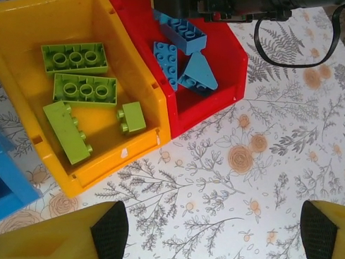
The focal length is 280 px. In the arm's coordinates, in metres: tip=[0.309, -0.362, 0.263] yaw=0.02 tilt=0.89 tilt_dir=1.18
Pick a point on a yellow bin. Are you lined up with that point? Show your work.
Yellow bin: at (24, 14)
Going straight down, the gripper lands at: (117, 213)
Error right in the picture ≈ -0.110 m
Error up in the picture ≈ 0.173 m
Picture right, in the arm's axes = (cos(yaw), sin(yaw)) = (cos(0.02), sin(0.02)) = (1.000, 0.020)
Picture up, in the arm's axes = (-sin(yaw), cos(yaw)) = (-0.020, 1.000)
Move = error right × picture right + error up × picture up = -0.110 × (1.000, 0.020) + 0.173 × (-0.020, 1.000) = (-0.113, 0.171) m
Target = tip + move = (0.309, -0.362) + (-0.113, 0.171) = (0.196, -0.191) m
Length of the move = √((-0.113)² + 0.171²) = 0.205 m
Lined up (within 0.02 m)? 0.205 ≥ 0.02, so no
